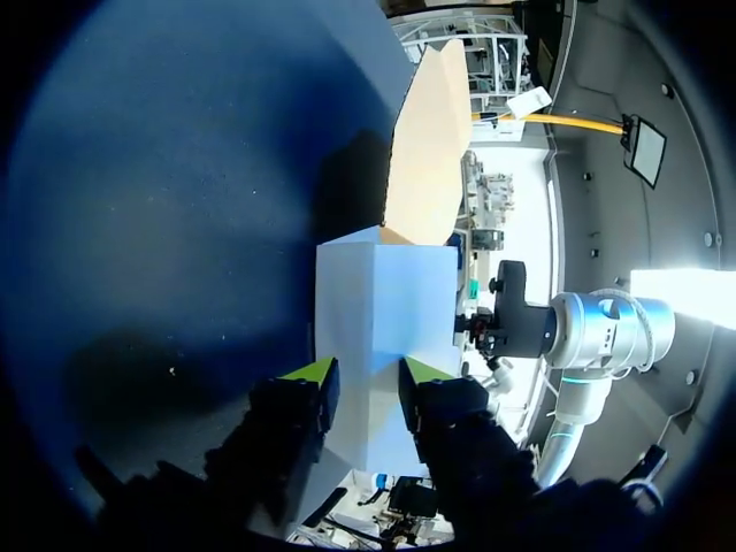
What's the distance to the point at (575, 246) from the camera position? It's about 336.9 centimetres away.
Along the camera's depth axis, how much farther is the point at (522, 148) than the point at (389, 128)? by 337.4 centimetres
Which of the point at (556, 171) and the point at (262, 284) is at the front, depth-wise? The point at (262, 284), it seems.
Say how far the point at (575, 246) is from the point at (556, 171). roughly 153.8 centimetres
Find the depth of the point at (426, 176). Approximately 17.0 centimetres.
I want to know how far the point at (407, 166) is from the camera. Somewhere near 13.7 centimetres.
what is distance between the point at (522, 148) and the point at (426, 176) Around 509.0 centimetres.
